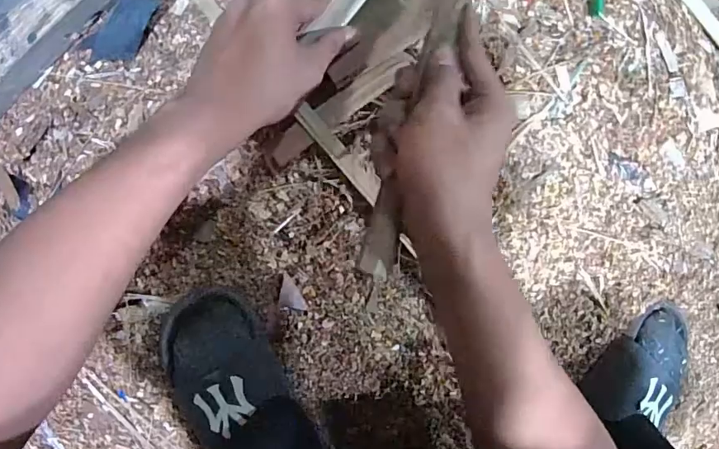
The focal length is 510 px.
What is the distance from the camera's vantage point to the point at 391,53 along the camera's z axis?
37.9 cm

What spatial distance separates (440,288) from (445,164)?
0.250 ft

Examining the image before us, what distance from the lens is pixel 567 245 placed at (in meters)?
0.452

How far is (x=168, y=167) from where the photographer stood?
25.8cm

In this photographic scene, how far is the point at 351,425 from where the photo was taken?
0.497 metres

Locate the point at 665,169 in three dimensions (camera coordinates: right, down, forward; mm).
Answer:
(300, -60, 434)

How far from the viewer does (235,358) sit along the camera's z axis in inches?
17.86

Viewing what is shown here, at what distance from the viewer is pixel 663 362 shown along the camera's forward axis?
18.14 inches

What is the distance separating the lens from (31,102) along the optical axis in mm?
377

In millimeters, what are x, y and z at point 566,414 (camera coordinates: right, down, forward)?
(130, 118, 283)

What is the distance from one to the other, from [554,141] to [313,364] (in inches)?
12.12

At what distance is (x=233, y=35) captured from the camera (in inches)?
11.65

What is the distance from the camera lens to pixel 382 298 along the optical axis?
1.520ft

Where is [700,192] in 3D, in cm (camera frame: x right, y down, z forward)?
(35.5, -4.2, 44.4)

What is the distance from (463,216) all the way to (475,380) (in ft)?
0.342
